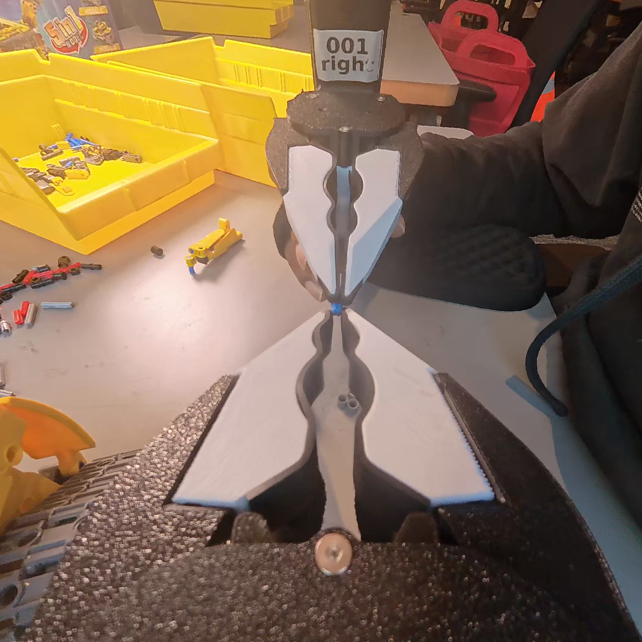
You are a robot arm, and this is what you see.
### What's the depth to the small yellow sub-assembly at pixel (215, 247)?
327 mm

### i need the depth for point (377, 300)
293 mm

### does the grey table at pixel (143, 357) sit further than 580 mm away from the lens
no

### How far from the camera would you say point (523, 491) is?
60 mm

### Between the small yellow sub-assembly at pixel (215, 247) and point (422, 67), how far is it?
631 mm

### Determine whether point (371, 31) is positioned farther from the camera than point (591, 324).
no

